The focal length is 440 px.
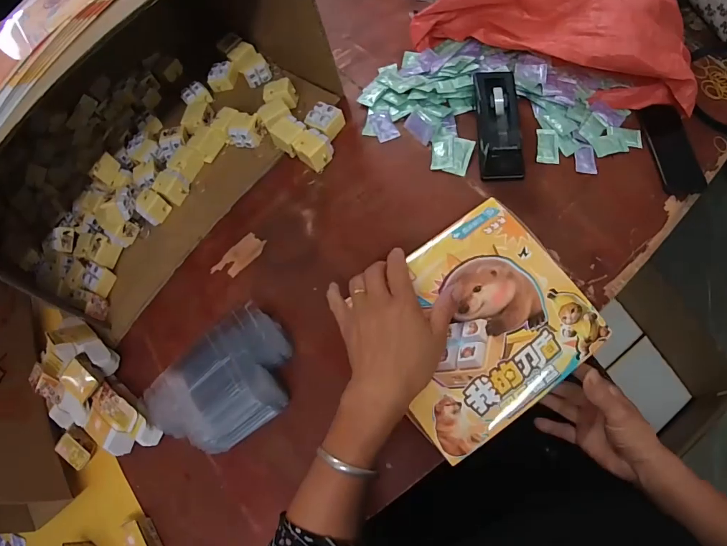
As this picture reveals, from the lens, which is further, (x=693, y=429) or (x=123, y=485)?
(x=693, y=429)

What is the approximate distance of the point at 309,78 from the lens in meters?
0.65

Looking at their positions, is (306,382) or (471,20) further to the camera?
(471,20)

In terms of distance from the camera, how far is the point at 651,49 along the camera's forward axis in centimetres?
45.5

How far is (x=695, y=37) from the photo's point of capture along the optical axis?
1.887ft

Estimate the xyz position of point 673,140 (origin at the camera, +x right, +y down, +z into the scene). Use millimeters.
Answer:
(457, -199, 516)

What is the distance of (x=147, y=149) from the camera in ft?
2.14

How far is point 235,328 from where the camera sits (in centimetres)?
50.4

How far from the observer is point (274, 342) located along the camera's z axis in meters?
0.51

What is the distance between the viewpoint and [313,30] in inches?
21.24

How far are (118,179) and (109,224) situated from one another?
96 mm

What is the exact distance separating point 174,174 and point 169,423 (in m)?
0.36

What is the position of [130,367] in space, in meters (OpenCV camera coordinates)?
(-0.354, 0.141, 0.585)

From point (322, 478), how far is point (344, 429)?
5.1 centimetres

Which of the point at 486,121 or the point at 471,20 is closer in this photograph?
the point at 486,121

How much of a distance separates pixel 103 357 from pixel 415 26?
2.264ft

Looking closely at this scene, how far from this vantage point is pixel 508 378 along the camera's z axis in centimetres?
38.5

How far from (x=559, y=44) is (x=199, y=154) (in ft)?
1.85

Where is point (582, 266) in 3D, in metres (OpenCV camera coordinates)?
(0.269, -0.007, 0.495)

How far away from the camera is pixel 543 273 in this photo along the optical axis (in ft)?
1.34

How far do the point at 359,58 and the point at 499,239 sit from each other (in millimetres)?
458
